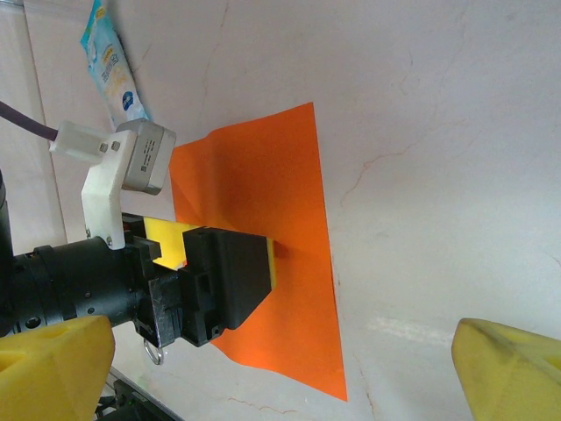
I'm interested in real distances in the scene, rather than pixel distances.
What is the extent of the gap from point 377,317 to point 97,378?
0.509 ft

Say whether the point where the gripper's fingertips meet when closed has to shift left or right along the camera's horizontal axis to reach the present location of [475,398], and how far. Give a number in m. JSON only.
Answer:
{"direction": "right", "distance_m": 0.048}

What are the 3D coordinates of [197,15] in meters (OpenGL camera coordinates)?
(-0.067, 0.160, -0.280)

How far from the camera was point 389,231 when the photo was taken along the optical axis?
7.39 inches

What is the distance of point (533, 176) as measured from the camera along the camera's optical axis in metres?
0.139

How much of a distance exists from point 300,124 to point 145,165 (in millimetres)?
98

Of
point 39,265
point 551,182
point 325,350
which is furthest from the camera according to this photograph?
point 325,350

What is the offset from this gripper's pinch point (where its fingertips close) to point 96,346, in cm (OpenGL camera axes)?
(-4.8, -0.1, 0.7)

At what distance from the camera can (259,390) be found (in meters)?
0.295

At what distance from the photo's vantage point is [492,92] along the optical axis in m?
0.144

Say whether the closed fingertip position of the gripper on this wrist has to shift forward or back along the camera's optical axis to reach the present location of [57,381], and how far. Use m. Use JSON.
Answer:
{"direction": "back", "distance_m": 0.021}

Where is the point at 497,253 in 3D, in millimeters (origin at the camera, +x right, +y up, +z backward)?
(97, -19, -152)

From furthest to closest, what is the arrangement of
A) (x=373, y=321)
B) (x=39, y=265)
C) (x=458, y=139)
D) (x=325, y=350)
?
(x=325, y=350), (x=373, y=321), (x=39, y=265), (x=458, y=139)

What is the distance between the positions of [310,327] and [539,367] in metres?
0.185

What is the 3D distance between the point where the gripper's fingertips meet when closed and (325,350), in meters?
0.156

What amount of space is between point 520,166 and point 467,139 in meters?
0.024

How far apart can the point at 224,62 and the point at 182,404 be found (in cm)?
38.7

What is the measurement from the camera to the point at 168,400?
17.44 inches

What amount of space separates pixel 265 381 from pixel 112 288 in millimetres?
161

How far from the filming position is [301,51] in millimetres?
212

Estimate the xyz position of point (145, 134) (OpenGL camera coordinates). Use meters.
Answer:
(-0.079, 0.045, -0.204)

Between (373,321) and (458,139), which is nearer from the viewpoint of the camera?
(458,139)

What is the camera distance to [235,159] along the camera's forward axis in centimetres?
27.2

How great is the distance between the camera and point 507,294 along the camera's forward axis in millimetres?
152

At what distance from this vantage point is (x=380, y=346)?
203 mm

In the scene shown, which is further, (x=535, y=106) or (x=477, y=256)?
(x=477, y=256)

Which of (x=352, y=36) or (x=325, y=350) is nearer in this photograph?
(x=352, y=36)
